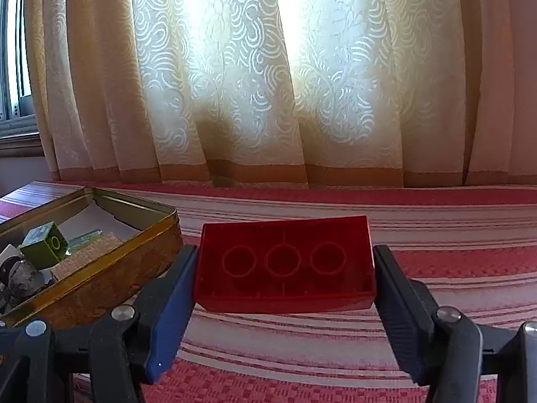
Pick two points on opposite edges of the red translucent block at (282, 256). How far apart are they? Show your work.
Real size ≈ 3.3 cm
Edges: (281, 220), (285, 313)
Apparent size = √((285 - 281)² + (313 - 220)²) = 93 px
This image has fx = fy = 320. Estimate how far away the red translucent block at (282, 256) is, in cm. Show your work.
Depth = focal length × real size / apparent size = 320 × 3.3 / 93 = 11.4 cm
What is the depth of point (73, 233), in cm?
34.0
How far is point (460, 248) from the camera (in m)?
0.303
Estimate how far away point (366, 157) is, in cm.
46.8
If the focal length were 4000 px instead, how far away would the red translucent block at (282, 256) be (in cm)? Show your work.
Depth = focal length × real size / apparent size = 4000 × 3.3 / 93 = 141.9 cm
